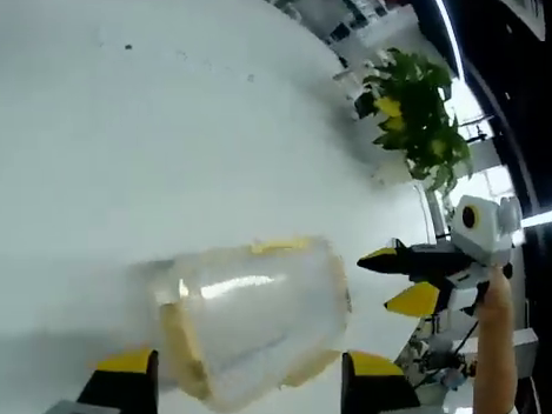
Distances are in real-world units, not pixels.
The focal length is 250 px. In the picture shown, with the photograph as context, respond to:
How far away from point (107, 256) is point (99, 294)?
0.031 meters

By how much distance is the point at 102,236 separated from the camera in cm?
15.9

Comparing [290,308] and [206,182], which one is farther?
[206,182]

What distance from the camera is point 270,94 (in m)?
0.405

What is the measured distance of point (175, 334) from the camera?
0.119 meters

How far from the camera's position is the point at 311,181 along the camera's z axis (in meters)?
0.401

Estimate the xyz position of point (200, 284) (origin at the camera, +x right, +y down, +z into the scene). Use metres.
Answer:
(-0.043, 0.044, 0.134)

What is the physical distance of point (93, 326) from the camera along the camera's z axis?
0.130m

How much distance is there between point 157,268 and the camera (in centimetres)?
18.5

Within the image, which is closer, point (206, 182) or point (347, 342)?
point (206, 182)

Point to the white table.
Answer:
(55, 147)

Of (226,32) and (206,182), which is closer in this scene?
(206,182)

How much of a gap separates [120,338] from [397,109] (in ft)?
1.932

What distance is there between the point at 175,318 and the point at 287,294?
0.290ft

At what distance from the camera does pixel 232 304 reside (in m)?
0.143

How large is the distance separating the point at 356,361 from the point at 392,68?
643mm

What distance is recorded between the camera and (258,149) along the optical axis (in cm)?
32.9

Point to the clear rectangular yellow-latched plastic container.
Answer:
(250,318)

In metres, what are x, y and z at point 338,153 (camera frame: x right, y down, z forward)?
(0.137, -0.119, 0.526)
